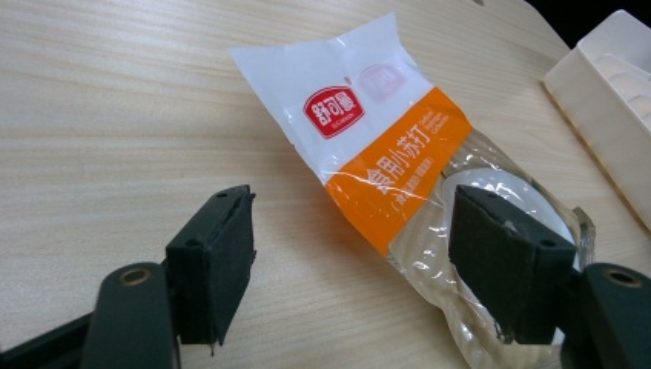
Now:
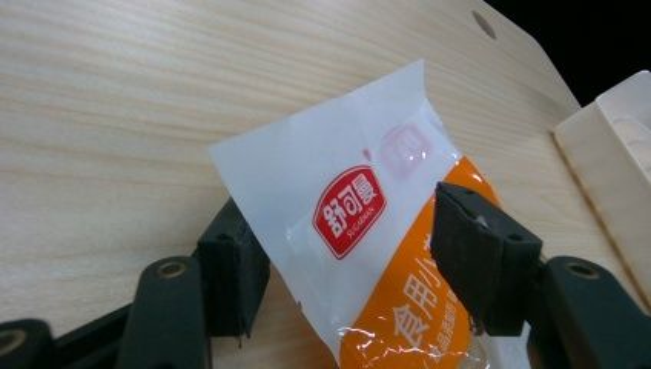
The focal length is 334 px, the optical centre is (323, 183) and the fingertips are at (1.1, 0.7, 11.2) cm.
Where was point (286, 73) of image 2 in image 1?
[283, 33]
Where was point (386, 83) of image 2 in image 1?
[362, 32]
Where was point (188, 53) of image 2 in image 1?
[207, 21]
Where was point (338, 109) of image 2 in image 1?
[322, 47]
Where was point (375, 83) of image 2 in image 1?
[352, 32]
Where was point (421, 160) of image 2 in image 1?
[396, 89]
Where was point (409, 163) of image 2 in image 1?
[385, 90]
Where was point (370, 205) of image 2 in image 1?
[350, 111]
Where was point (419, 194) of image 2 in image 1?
[394, 111]
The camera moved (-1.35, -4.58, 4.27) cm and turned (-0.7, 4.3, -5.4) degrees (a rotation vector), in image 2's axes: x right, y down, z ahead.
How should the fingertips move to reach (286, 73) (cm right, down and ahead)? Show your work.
Same point in image 1: (283, 33)
Lens distortion: small
With the camera's turn undone = (283, 33) rotated by (0.7, -4.3, 5.4) degrees = (272, 22)
Disparity in y = 22 - 73 = -51 px
Pixels from centre = 22 - 183 = -161 px
Depth = (focal length × move down - pixels from centre × move ahead) / disparity = (334 × (-4.58) - (-161) × 4.27) / (-51) = (-1529.72 - (-687.47)) / (-51) = -842.25 / (-51) = 16.5 cm
Right of the camera = (x - centre x) × depth / focal length = (286 - 323) × 16.5 / 334 = -1.8 cm
Down from the camera = (y - centre y) × depth / focal length = (73 - 183) × 16.5 / 334 = -5.4 cm
From the fingertips = (right, down, depth) - fingertips = (-1.8, -5.4, 16.5) - (1.1, 0.7, 11.2) = (-2.9, -6.1, 5.3) cm
Between the fingers? no
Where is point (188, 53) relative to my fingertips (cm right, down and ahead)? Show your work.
Same point in image 1: (207, 21)
Lens distortion: small
With the camera's turn undone = (207, 21) rotated by (0.7, -4.3, 5.4) degrees = (194, 0)
Disparity in y = 0 - 53 = -53 px
Pixels from centre = 0 - 183 = -183 px
Depth = (focal length × move down - pixels from centre × move ahead) / disparity = (334 × (-4.58) - (-183) × 4.27) / (-53) = (-1529.72 - (-781.41)) / (-53) = -748.31 / (-53) = 14.1 cm
Right of the camera ≈ -5.8 cm
Down from the camera ≈ -5.6 cm
From the fingertips = (right, down, depth) - fingertips = (-5.8, -5.6, 14.1) - (1.1, 0.7, 11.2) = (-6.9, -6.3, 2.9) cm
Between the fingers? no
